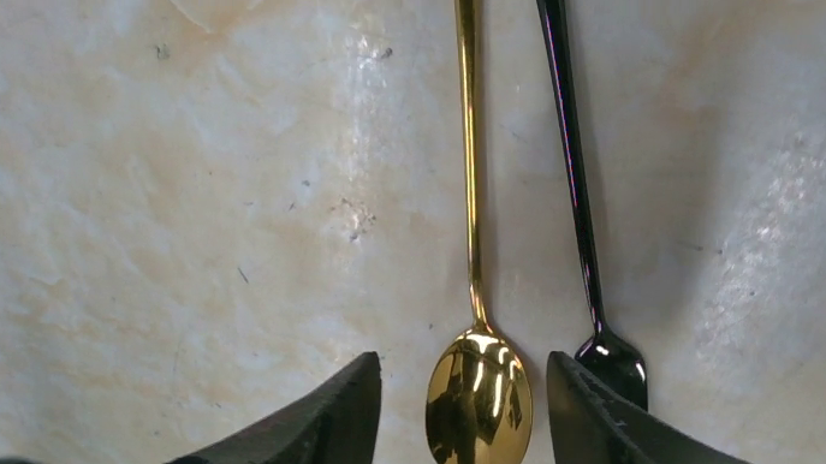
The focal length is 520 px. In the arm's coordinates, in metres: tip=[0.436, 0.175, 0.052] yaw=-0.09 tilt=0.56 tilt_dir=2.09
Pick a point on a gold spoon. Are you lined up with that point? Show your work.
Gold spoon: at (479, 414)
Where the gripper would land: (496, 313)
Gap right in the picture ≈ 0.000 m
Gap up in the picture ≈ -0.027 m
Picture right, in the arm's axes = (cos(yaw), sin(yaw)) = (cos(-0.09), sin(-0.09)) = (0.996, -0.090)
Picture up, in the arm's axes = (-sin(yaw), cos(yaw)) = (0.090, 0.996)
Move = gap right · picture right + gap up · picture up = 0.000 · (0.996, -0.090) + (-0.027) · (0.090, 0.996) = (-0.002, -0.027) m
Target = tip + move = (0.436, 0.175) + (-0.002, -0.027) = (0.434, 0.148) m
Distance to move = √((-0.002)² + (-0.027)²) = 0.027 m
Lined up (within 0.02 m)? 0.027 ≥ 0.02, so no
